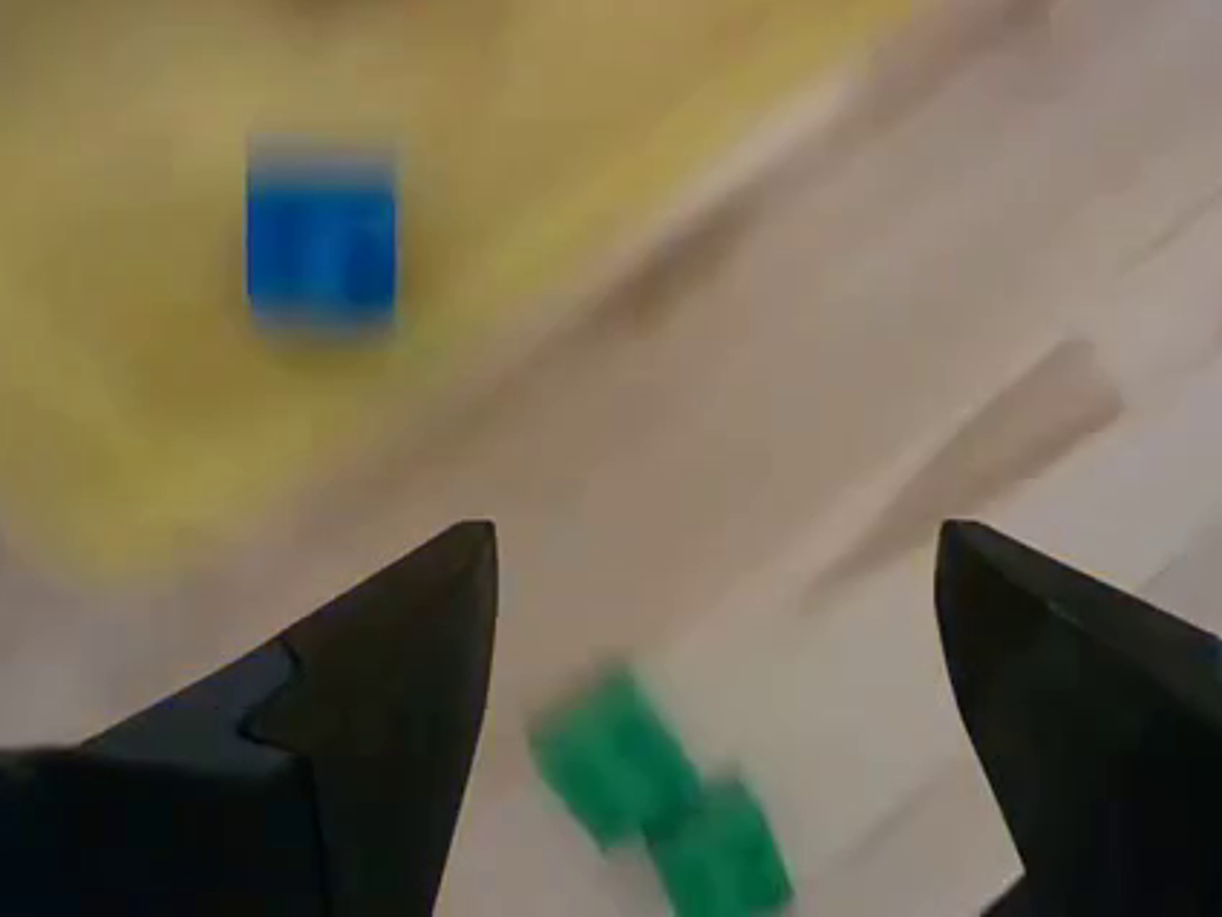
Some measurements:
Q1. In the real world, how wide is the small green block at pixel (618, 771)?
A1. About 3.6 centimetres across.

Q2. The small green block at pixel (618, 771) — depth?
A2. It's about 25.9 centimetres away.

